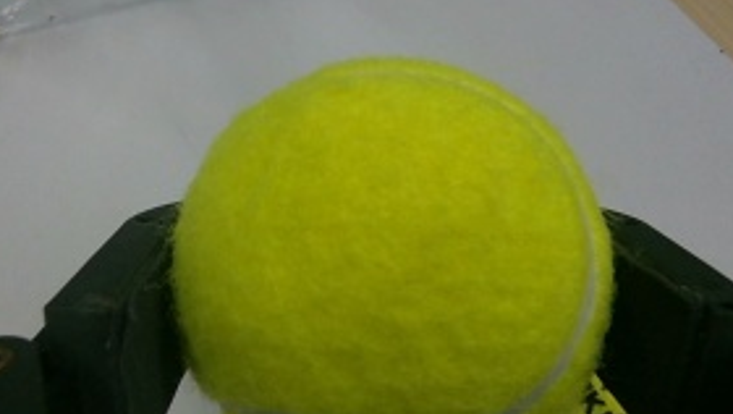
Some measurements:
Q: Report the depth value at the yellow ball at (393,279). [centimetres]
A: About 6.9 centimetres
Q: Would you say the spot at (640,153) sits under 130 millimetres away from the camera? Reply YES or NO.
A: NO
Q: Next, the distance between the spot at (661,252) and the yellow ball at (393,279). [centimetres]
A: About 4.2 centimetres
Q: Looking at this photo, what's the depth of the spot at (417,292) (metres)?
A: About 0.069 metres
